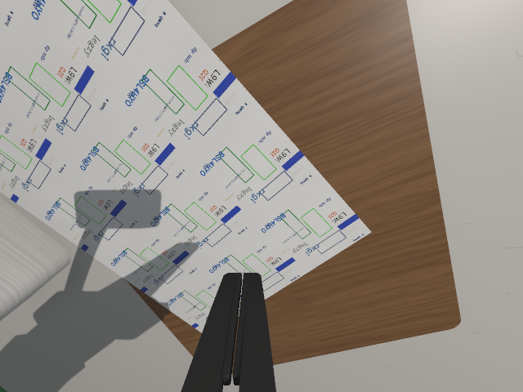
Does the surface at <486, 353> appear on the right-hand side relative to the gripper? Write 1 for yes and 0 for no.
1
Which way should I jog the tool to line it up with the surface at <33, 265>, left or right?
left
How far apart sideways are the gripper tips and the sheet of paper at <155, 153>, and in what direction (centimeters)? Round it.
7 cm to the left
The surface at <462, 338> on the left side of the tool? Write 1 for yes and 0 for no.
0
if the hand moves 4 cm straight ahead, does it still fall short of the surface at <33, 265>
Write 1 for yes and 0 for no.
1
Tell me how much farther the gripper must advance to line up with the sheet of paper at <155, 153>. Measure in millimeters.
about 88 mm
